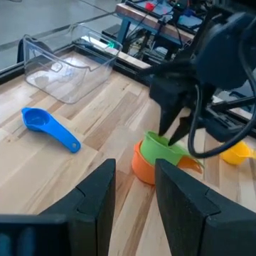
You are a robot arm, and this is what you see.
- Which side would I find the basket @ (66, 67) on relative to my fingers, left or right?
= left
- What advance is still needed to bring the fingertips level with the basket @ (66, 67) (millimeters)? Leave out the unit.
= 418
